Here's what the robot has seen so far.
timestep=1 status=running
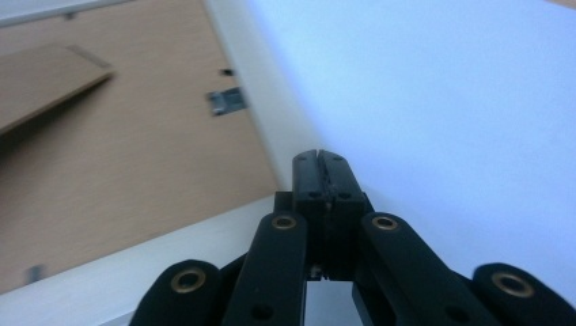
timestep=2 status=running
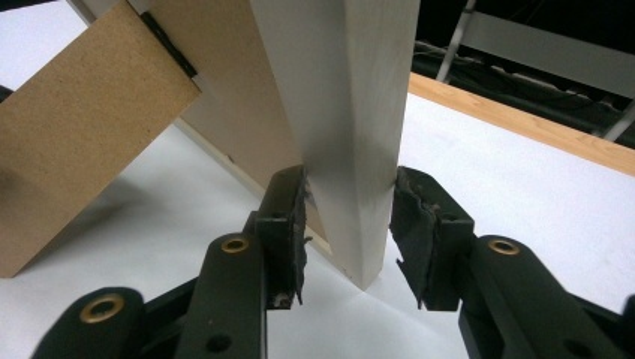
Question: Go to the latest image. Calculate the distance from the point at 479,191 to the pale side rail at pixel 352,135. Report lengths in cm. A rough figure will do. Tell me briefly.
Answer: That's roughly 24 cm.

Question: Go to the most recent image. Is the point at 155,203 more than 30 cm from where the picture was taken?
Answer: No.

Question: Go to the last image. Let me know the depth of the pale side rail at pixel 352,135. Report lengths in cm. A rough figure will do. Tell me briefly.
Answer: About 7 cm from the camera.

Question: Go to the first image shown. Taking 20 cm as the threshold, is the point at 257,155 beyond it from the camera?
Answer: No.

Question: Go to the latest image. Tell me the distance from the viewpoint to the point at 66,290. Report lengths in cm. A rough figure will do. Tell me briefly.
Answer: About 18 cm.

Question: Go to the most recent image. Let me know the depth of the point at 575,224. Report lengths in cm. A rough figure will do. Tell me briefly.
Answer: About 26 cm.

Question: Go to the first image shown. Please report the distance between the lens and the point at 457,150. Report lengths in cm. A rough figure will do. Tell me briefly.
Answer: Somewhere near 16 cm.

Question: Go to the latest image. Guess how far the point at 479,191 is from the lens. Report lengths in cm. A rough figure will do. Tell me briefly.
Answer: I'd say 27 cm.

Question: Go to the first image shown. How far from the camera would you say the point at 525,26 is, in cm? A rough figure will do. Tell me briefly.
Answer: Looks like 21 cm.

